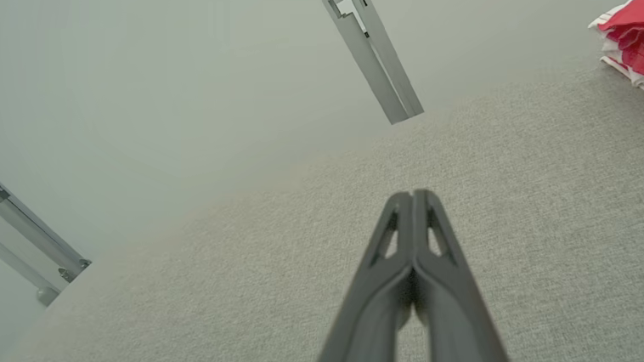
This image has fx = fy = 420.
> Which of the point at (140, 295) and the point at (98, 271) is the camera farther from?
The point at (98, 271)
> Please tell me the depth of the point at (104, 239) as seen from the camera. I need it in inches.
49.3 in
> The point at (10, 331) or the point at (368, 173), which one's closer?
The point at (368, 173)
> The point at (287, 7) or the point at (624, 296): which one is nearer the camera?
The point at (624, 296)
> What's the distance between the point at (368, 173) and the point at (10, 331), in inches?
44.9 in
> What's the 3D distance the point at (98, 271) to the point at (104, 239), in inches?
25.6 in
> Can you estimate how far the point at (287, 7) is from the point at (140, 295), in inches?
20.9 in
